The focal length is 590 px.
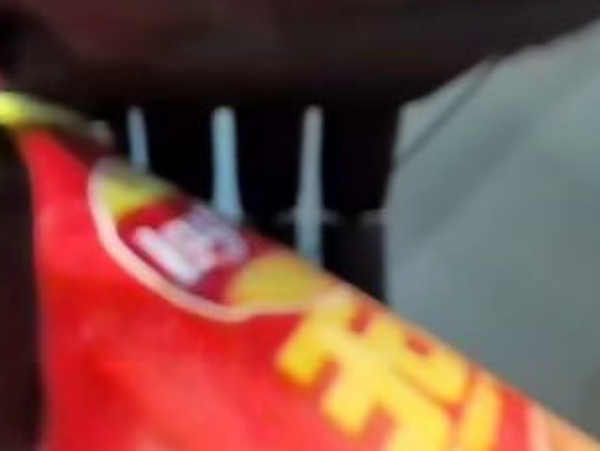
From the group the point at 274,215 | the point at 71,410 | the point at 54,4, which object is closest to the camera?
the point at 54,4

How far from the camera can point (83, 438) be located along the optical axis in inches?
3.12

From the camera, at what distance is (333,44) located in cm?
6.1

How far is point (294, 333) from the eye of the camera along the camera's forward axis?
0.08m

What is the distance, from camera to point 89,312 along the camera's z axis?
0.264ft

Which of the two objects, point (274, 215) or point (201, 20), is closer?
point (201, 20)

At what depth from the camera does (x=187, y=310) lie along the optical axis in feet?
0.27

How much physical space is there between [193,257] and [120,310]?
1.3 cm

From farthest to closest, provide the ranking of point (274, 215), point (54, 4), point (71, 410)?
point (274, 215)
point (71, 410)
point (54, 4)

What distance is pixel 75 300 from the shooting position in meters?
0.08

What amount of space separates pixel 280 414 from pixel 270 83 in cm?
4.2

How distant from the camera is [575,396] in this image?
0.28 metres

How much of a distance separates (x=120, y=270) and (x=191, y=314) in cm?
1.2

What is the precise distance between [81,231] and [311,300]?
0.04m

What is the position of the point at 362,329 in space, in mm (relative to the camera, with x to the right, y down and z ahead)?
(9, 15, 89)

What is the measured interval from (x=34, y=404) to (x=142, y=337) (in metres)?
0.02

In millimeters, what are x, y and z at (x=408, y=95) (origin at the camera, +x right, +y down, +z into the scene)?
(13, -16, 75)

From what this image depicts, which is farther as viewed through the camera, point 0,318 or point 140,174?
point 140,174

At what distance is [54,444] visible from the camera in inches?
3.17

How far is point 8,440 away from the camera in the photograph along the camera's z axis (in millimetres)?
70

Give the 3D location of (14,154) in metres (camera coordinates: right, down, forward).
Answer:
(-0.031, -0.008, 0.062)

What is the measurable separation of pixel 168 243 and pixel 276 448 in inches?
1.30
